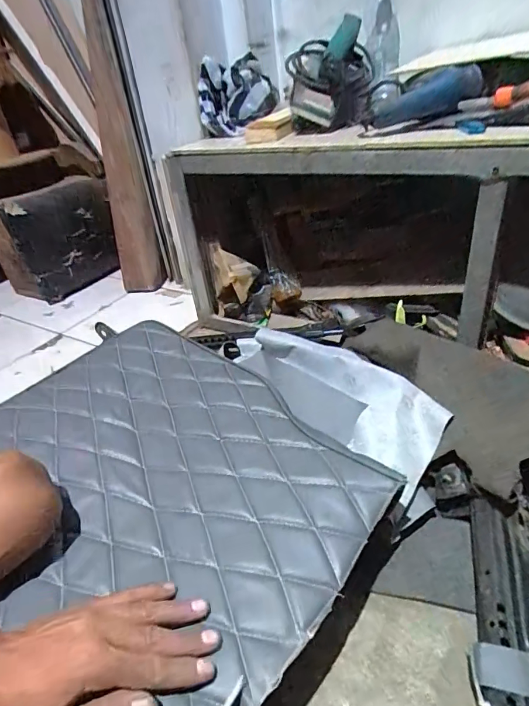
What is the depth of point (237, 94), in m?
0.852
